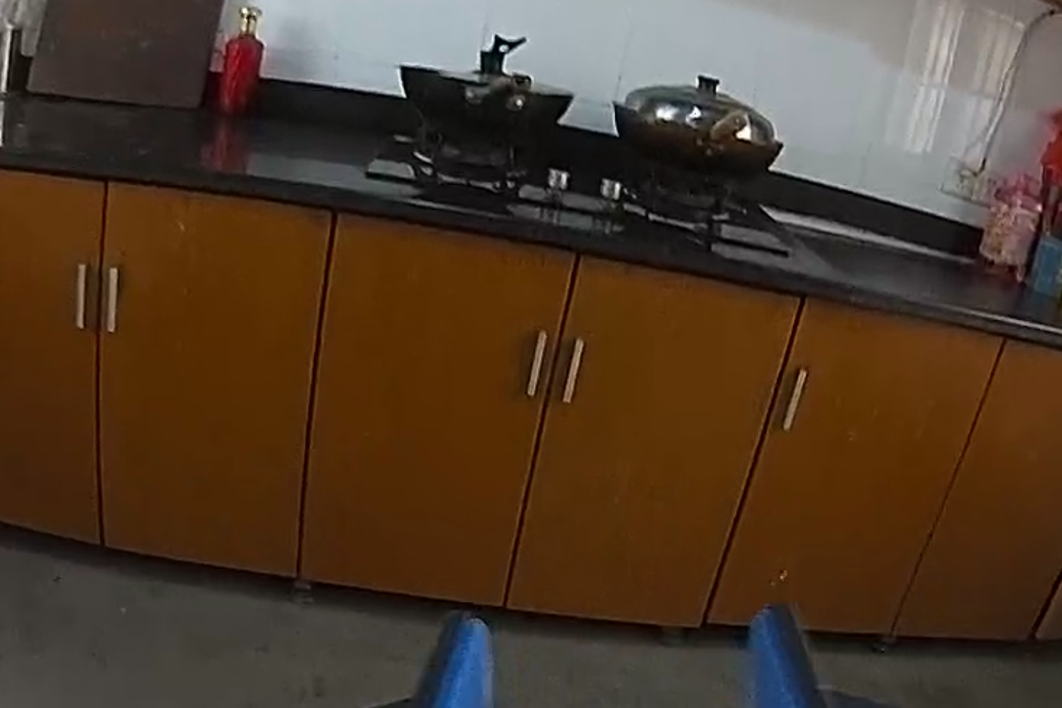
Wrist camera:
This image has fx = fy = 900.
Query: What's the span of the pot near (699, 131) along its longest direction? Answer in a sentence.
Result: I make the pot near (699, 131) about 0.30 meters.
